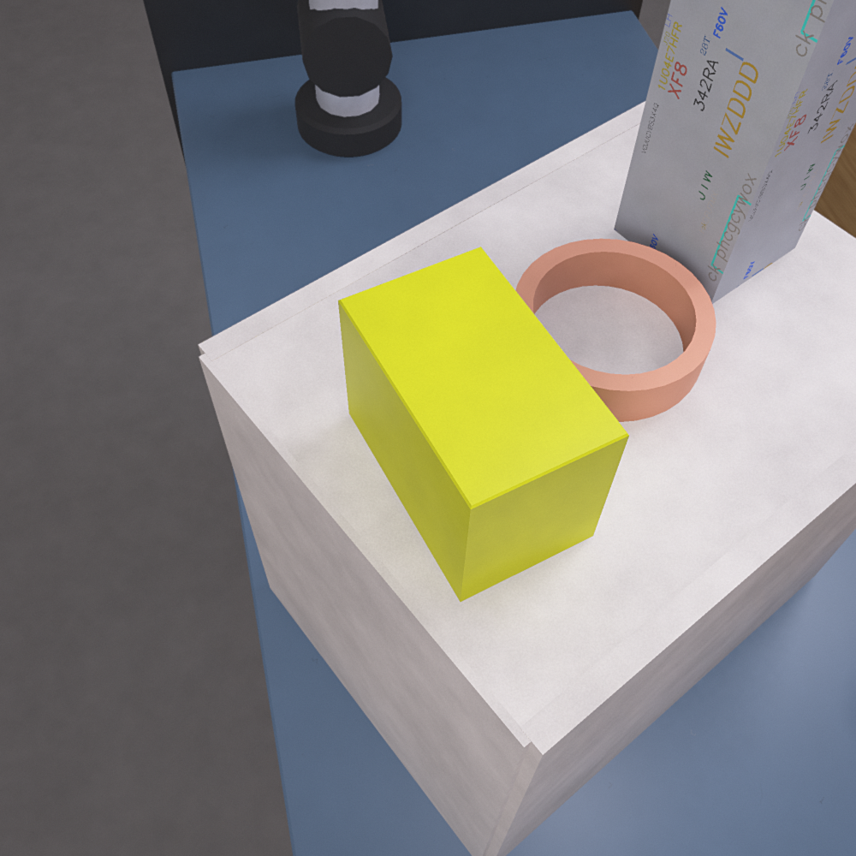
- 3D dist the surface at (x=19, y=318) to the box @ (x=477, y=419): 165.9 centimetres.
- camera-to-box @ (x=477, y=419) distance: 32.0 centimetres.
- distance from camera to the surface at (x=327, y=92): 85.9 centimetres.
